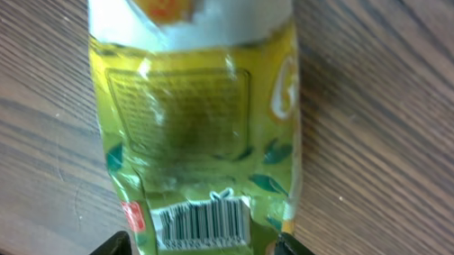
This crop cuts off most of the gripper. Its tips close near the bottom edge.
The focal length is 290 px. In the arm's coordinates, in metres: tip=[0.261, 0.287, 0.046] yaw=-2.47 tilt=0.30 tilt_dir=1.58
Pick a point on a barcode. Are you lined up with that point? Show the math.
Barcode: pixel (208, 224)
Going straight down, the gripper lands at: (201, 245)
Offset right in the image ≈ 0.001 m
Offset up in the image ≈ 0.007 m
Image right, in the arm's axes = (cos(yaw), sin(yaw)) = (cos(-2.47), sin(-2.47)) = (-0.783, -0.622)
Image up, in the arm's axes = (-sin(yaw), cos(yaw)) = (0.622, -0.783)
Move = offset right × image right + offset up × image up = 0.001 × (-0.783, -0.622) + 0.007 × (0.622, -0.783) = (0.004, -0.006) m
Goal = tip + move = (0.261, 0.287) + (0.004, -0.006) = (0.265, 0.281) m
Length of the move = √(0.004² + (-0.006)²) = 0.007 m
Lined up (within 0.02 m)? 0.007 < 0.02, so yes
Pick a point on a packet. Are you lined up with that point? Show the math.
Packet: pixel (195, 47)
Going straight down, the gripper lands at: (201, 245)
Offset right in the image ≈ -0.006 m
Offset up in the image ≈ 0.061 m
Image right, in the arm's axes = (cos(yaw), sin(yaw)) = (cos(-2.47), sin(-2.47)) = (-0.783, -0.622)
Image up, in the arm's axes = (-sin(yaw), cos(yaw)) = (0.622, -0.783)
Move = offset right × image right + offset up × image up = -0.006 × (-0.783, -0.622) + 0.061 × (0.622, -0.783) = (0.043, -0.044) m
Goal = tip + move = (0.261, 0.287) + (0.043, -0.044) = (0.304, 0.243) m
Length of the move = √(0.043² + (-0.044)²) = 0.062 m
Lined up (within 0.02 m)? 0.062 ≥ 0.02, so no
